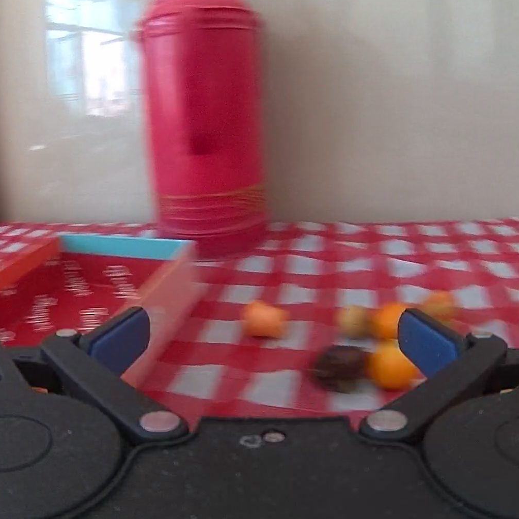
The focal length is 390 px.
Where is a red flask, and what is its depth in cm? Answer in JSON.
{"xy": [205, 107], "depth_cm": 37.7}
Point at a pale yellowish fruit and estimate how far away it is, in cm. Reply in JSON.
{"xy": [352, 318], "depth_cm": 27.4}
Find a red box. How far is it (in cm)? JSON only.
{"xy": [176, 284], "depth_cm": 30.5}
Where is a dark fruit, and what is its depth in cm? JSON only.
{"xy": [340, 363], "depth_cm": 22.2}
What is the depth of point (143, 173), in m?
0.57
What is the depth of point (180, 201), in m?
0.42
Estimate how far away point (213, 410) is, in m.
0.22
